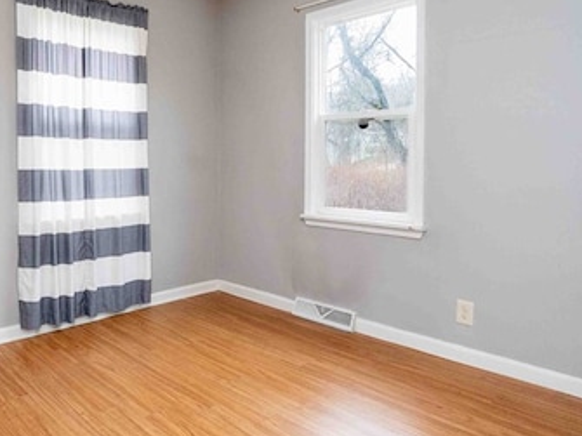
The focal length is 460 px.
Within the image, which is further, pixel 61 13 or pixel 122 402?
pixel 61 13

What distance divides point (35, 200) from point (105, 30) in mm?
1338

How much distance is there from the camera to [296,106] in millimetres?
3617

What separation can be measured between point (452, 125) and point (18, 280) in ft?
9.46

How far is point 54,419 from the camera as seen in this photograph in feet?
6.49

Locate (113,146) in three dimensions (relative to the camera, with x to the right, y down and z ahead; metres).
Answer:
(-1.33, -0.53, 3.24)

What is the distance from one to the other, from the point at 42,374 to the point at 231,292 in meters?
1.97

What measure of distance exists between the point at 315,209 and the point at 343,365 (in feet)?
3.98

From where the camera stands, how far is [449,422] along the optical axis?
2315 millimetres

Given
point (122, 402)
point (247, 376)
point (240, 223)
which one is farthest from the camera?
point (240, 223)

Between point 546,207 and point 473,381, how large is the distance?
0.99 m

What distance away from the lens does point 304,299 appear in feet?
12.0

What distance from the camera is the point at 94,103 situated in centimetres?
307

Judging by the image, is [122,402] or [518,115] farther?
[518,115]

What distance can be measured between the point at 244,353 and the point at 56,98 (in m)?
2.09

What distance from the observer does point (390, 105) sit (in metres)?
3.22

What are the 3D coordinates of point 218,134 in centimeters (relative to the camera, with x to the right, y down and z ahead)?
(-69, -76, 413)

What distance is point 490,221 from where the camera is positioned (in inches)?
113

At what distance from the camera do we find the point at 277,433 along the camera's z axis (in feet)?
6.81

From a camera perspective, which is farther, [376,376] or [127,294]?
[127,294]

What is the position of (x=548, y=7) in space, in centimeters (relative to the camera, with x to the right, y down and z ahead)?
(125, -107, 263)

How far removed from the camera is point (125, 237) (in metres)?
3.38

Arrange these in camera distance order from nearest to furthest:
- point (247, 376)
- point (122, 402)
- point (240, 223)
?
1. point (122, 402)
2. point (247, 376)
3. point (240, 223)
